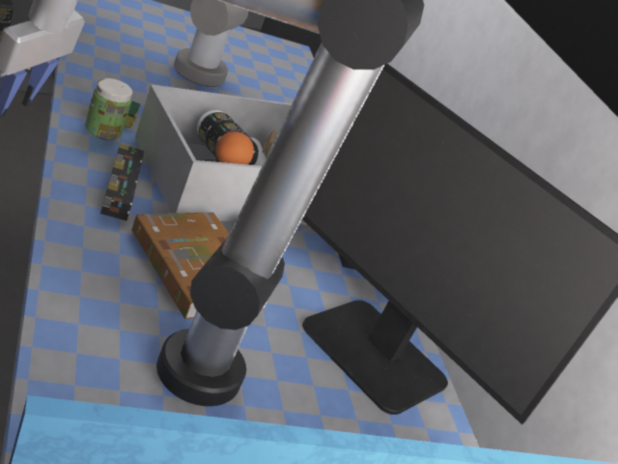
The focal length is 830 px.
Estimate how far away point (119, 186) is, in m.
1.409
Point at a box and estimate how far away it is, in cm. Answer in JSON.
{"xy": [123, 183], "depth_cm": 142.0}
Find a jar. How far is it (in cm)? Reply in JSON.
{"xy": [108, 109], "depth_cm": 153.4}
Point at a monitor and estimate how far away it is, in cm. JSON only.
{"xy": [454, 257], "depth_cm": 120.7}
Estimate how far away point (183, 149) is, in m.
1.424
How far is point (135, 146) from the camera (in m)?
1.599
